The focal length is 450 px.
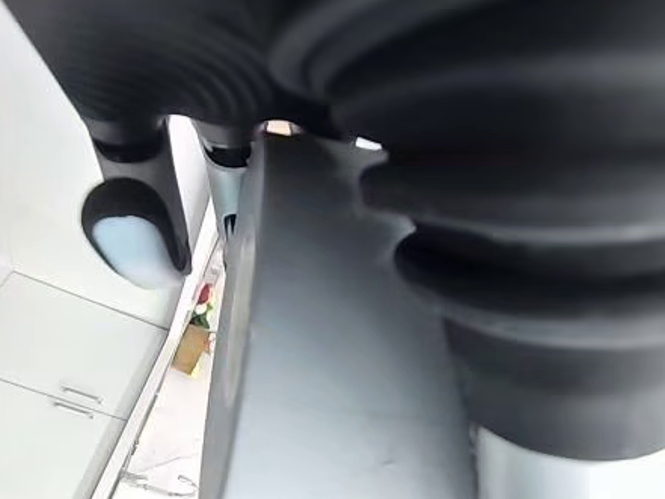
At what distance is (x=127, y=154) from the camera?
0.328ft

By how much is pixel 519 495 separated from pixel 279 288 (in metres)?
0.051

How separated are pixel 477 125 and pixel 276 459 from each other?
0.198ft

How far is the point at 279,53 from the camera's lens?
65mm

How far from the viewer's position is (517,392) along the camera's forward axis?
0.063 m

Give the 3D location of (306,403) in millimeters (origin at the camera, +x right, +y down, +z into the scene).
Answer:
(-4, 26, 77)

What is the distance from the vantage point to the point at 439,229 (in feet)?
0.211

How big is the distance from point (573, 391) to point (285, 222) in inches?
2.11

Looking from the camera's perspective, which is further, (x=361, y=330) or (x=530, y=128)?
(x=361, y=330)

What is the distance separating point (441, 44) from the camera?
53mm

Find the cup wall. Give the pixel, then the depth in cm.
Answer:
[326, 412], 7.7 cm

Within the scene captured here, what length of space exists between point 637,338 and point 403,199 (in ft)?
0.111

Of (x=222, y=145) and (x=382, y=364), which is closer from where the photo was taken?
(x=382, y=364)

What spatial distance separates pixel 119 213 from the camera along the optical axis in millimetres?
102

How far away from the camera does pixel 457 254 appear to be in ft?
0.209

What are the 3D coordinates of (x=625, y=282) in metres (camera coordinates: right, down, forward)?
(0.036, 0.004, 0.055)

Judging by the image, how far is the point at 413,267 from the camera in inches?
2.72
